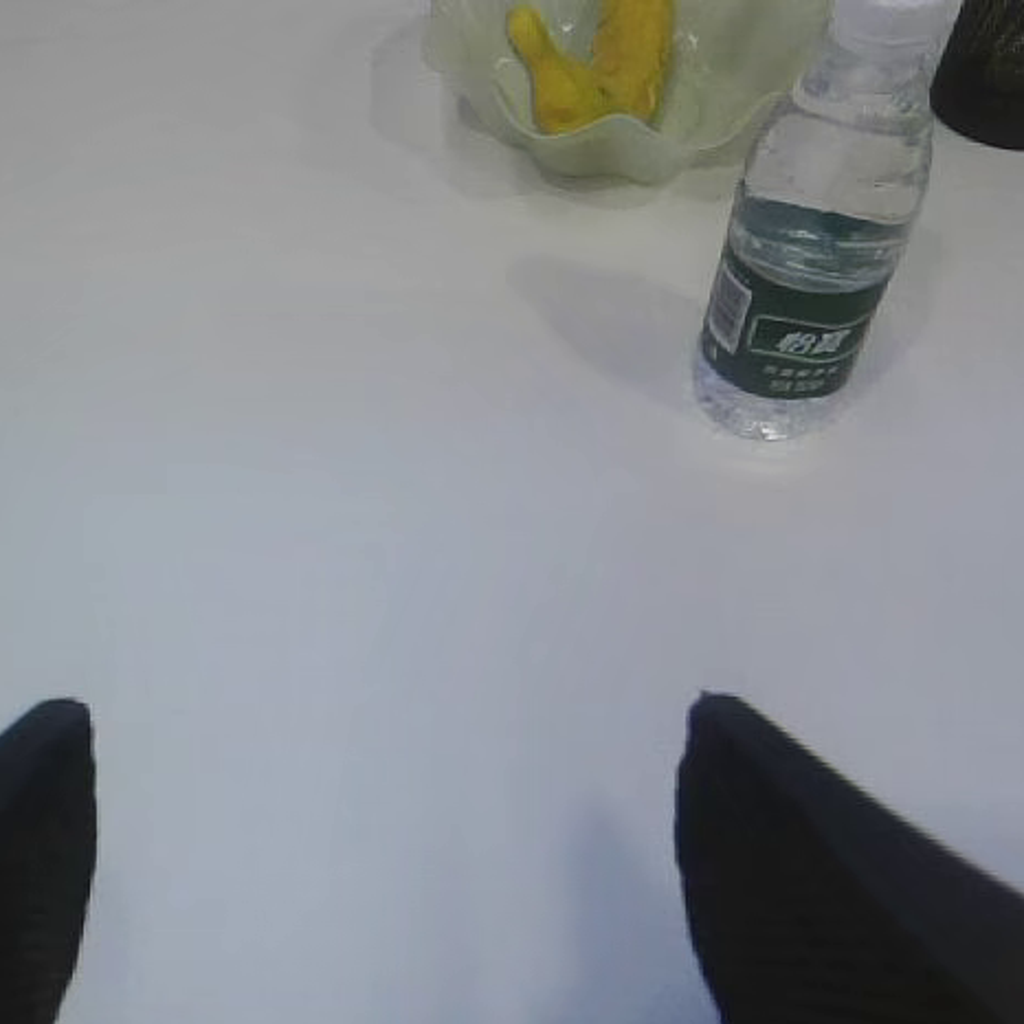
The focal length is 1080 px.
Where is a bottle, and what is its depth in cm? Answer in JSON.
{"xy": [831, 187], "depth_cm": 35.0}
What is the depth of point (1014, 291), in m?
0.481
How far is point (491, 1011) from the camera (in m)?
0.308
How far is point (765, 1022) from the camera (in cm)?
9.8
